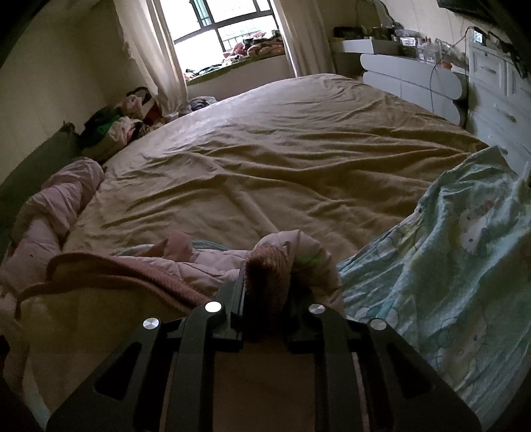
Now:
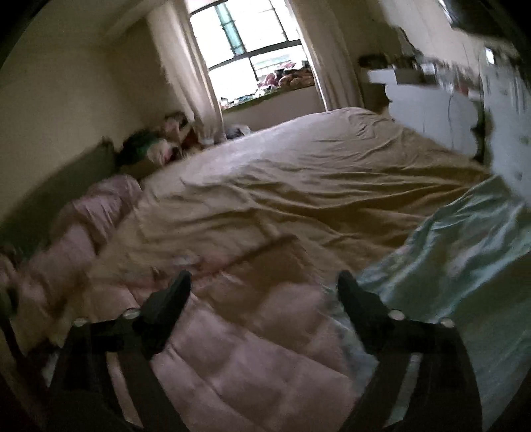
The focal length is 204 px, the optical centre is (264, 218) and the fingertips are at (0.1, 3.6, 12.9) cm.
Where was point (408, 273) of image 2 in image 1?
[425, 247]
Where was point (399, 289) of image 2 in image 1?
[417, 268]
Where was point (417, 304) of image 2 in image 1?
[437, 284]
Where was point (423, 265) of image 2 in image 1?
[438, 237]
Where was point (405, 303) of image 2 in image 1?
[424, 284]
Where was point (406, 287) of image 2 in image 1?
[424, 265]
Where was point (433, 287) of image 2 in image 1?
[450, 264]
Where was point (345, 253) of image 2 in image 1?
[341, 224]
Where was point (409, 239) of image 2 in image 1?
[418, 206]
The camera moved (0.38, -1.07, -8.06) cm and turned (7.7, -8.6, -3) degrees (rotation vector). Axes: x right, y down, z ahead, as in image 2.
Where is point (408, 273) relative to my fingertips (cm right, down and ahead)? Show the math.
Same point in image 1: (425, 247)
Lens distortion: too large to triangulate
Depth ≈ 21.8 cm
Right of the camera ≈ 19.4 cm
Down from the camera ≈ 7.5 cm
From the fingertips = (right, down, depth) - fingertips = (19.4, 7.5, 21.8) - (0.1, 3.6, 12.9) = (19.3, 3.9, 8.9) cm
Would closing now pinch that exact spot? no
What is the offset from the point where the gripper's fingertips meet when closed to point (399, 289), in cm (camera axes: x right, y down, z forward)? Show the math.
Same point in image 1: (417, 268)
Lens distortion: too large to triangulate
Depth ≈ 20.8 cm
Right of the camera ≈ 17.4 cm
Down from the camera ≈ 9.2 cm
From the fingertips = (right, down, depth) - fingertips = (17.4, 9.2, 20.8) - (0.1, 3.6, 12.9) = (17.3, 5.6, 7.9) cm
Would closing now pinch that exact spot? no
